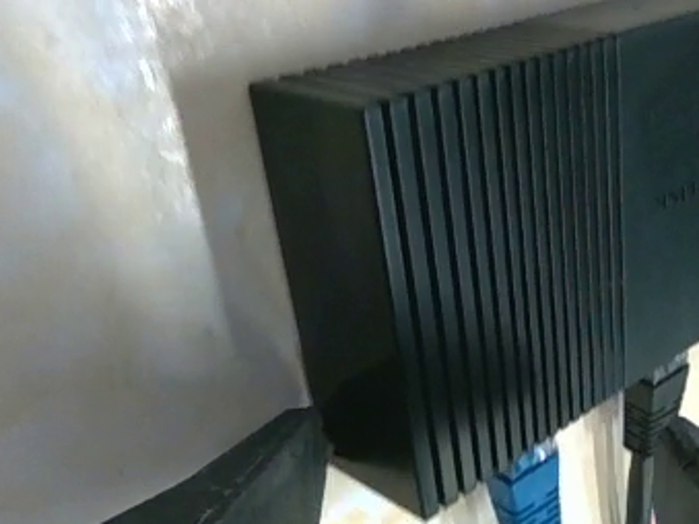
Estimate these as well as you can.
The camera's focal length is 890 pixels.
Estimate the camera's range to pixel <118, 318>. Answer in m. 0.131 m
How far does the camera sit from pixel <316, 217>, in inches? 5.1 in
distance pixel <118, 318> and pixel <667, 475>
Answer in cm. 8.5 cm
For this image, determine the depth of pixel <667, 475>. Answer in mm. 131 mm
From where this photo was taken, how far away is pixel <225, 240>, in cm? 13.8 cm
